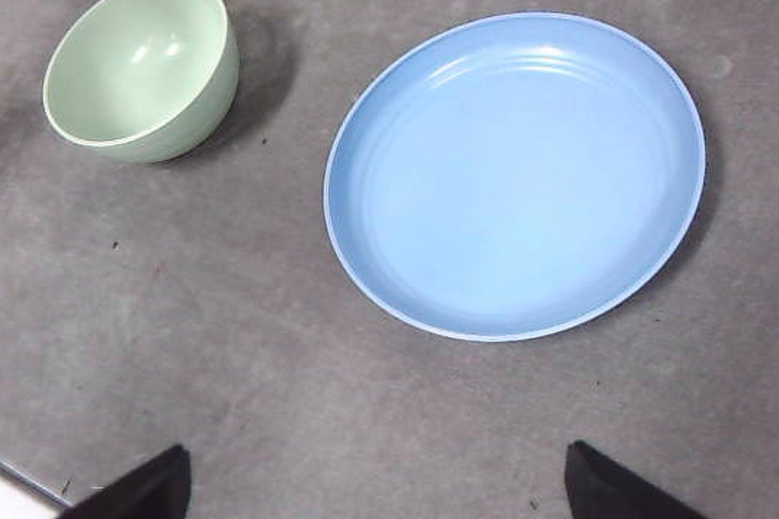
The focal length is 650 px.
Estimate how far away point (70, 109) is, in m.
0.440
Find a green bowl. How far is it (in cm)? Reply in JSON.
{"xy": [141, 73], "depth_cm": 47.3}
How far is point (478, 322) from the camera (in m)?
0.342
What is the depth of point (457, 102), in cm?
40.1
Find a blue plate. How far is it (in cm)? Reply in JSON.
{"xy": [513, 179], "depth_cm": 37.4}
